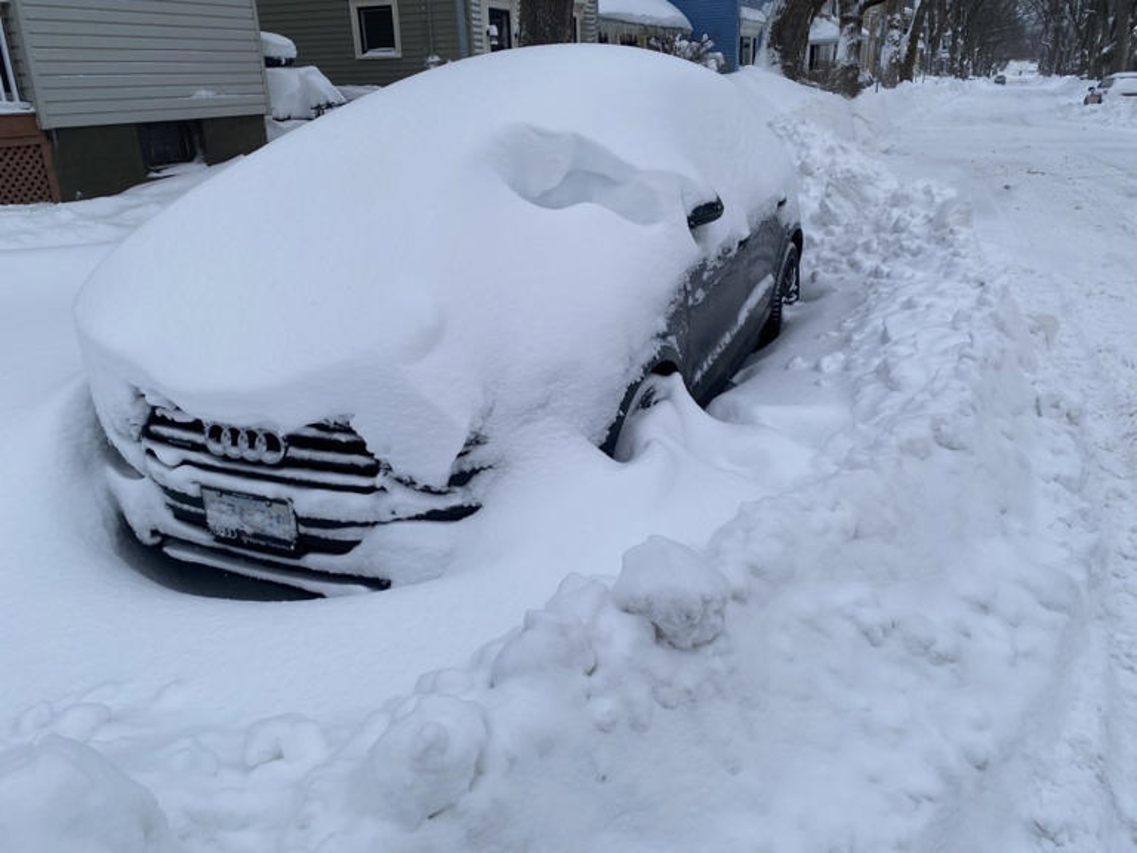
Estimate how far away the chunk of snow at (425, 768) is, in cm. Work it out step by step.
Edges: (372, 806), (481, 709)
Actual size ~ 29.8 cm
Apparent size = sqrt((481 - 372)**2 + (806 - 709)**2) = 146 px
Focal length ~ 880 px
Distance = focal length * actual size / apparent size = 880 * 29.8 / 146 = 179.6 cm
